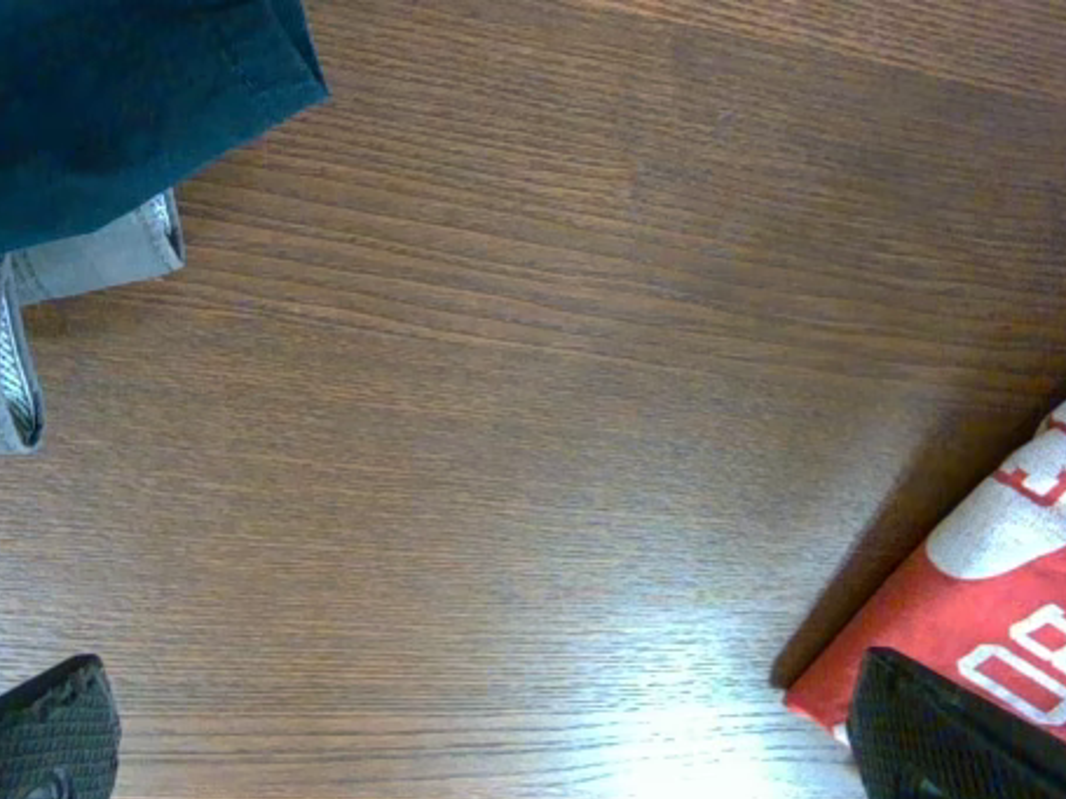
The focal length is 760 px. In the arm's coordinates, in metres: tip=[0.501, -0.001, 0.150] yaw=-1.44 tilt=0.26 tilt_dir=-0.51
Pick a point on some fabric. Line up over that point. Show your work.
Fabric: pixel (1062, 596)
Spot straight below the gripper: (410, 405)
Gap right in the picture ≈ 0.226 m
Gap up in the picture ≈ -0.066 m
Picture right, in the arm's axes = (cos(yaw), sin(yaw)) = (cos(-1.44), sin(-1.44)) = (0.130, -0.991)
Picture up, in the arm's axes = (-sin(yaw), cos(yaw)) = (0.991, 0.130)
Move = gap right × picture right + gap up × picture up = 0.226 × (0.130, -0.991) + (-0.066) × (0.991, 0.130) = (-0.036, -0.233) m
New position = tip + move = (0.501, -0.001) + (-0.036, -0.233) = (0.465, -0.234) m
Distance to move = √((-0.036)² + (-0.233)²) = 0.236 m
Lined up to begin with (within 0.02 m)? 0.236 ≥ 0.02, so no
